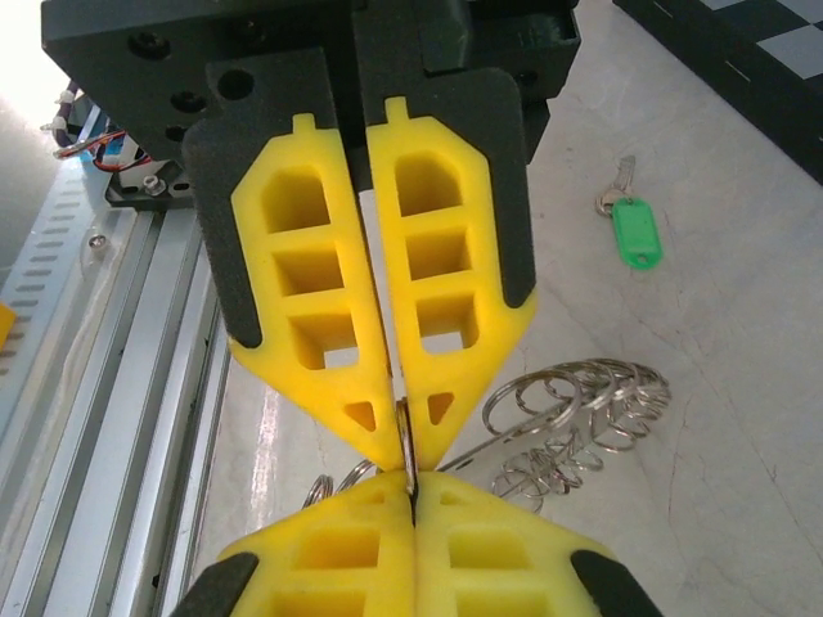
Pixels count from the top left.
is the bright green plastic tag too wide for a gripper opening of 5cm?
nope
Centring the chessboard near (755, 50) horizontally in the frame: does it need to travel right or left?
left
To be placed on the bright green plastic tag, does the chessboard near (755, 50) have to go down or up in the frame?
down
